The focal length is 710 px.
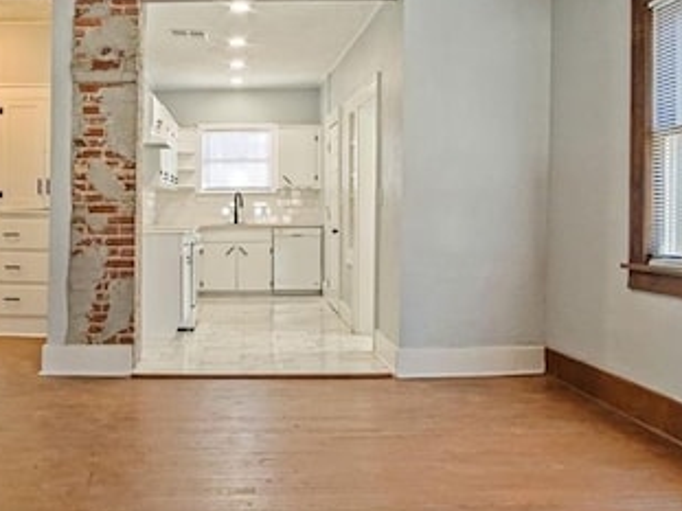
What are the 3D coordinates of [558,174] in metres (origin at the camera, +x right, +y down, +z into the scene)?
(1.36, -0.52, 4.75)

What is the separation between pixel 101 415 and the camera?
3.64 meters

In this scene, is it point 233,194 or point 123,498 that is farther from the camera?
point 233,194

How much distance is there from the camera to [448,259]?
15.7 ft

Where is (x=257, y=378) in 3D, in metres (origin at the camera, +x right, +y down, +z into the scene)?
(-0.55, 0.78, 4.54)

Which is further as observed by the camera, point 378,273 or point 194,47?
point 194,47

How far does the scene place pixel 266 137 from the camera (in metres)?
9.14

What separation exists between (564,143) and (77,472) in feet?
11.4

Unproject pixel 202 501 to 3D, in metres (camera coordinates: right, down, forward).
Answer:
(-0.51, 0.89, 2.57)

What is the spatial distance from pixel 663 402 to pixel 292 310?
463 centimetres

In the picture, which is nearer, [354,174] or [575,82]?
[575,82]

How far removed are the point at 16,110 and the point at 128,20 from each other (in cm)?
188

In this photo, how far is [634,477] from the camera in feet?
10.0

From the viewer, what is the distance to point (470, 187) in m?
4.81

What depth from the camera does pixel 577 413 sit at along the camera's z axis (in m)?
4.01

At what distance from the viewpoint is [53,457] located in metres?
2.97

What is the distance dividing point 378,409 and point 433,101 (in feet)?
6.66

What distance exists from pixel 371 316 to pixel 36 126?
10.8ft

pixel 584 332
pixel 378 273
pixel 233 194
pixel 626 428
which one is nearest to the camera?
pixel 626 428

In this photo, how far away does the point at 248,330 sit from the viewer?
6.45 meters

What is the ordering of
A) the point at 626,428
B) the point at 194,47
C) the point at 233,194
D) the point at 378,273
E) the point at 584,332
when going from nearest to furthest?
the point at 626,428
the point at 584,332
the point at 378,273
the point at 194,47
the point at 233,194

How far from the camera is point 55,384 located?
13.9ft

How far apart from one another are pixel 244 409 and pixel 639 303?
2120 millimetres
